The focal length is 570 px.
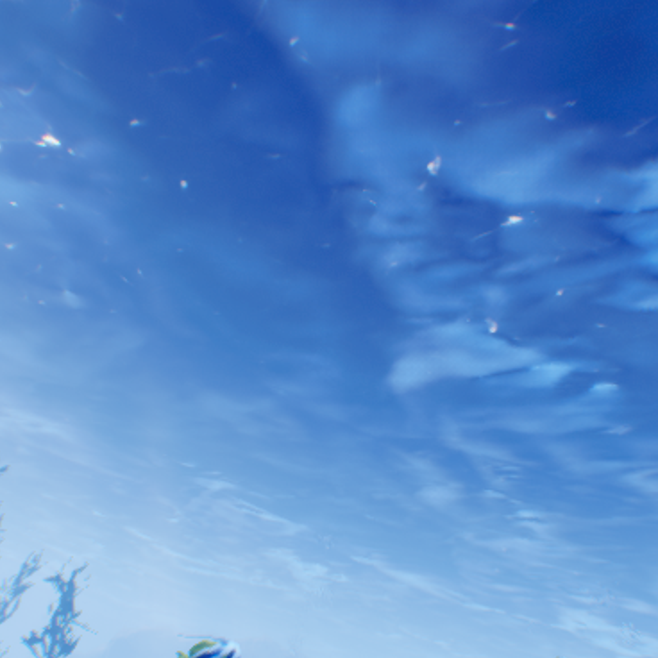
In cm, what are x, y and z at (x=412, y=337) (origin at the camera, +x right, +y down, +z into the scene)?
(169, 24, 1153)

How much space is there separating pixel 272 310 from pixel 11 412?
14.0 m

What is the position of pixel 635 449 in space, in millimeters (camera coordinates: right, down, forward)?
(7026, 2797, 12521)

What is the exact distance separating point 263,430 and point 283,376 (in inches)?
132

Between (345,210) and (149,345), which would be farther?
(149,345)

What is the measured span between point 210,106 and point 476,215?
4.14m

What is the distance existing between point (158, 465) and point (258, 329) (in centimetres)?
1148

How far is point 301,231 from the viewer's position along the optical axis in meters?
10.1

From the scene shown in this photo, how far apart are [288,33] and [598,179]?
4.38 metres

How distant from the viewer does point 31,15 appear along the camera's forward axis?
27.8 feet

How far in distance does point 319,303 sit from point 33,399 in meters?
12.9

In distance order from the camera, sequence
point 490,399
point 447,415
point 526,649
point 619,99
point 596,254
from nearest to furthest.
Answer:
point 619,99
point 596,254
point 490,399
point 447,415
point 526,649

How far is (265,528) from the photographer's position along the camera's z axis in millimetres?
24904

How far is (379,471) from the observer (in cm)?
1695

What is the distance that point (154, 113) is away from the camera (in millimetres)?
9130

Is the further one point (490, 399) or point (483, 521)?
point (483, 521)

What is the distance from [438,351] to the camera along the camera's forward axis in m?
11.7

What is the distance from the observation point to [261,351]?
13.4 meters

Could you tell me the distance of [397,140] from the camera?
27.3 ft

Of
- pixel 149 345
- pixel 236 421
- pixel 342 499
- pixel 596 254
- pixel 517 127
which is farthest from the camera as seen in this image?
pixel 342 499

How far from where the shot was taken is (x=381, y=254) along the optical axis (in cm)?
1004

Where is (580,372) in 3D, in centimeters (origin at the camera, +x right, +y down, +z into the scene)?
(493, 91, 1100)

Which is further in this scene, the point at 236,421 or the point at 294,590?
the point at 294,590
